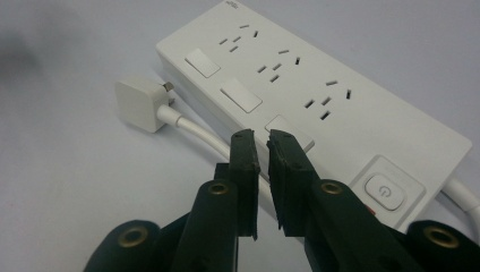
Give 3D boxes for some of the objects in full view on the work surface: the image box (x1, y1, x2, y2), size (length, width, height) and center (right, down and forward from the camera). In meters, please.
white power plug: [115, 76, 173, 133]; [0.037, 0.031, 0.036]; [-0.069, -0.023, 0.183] m

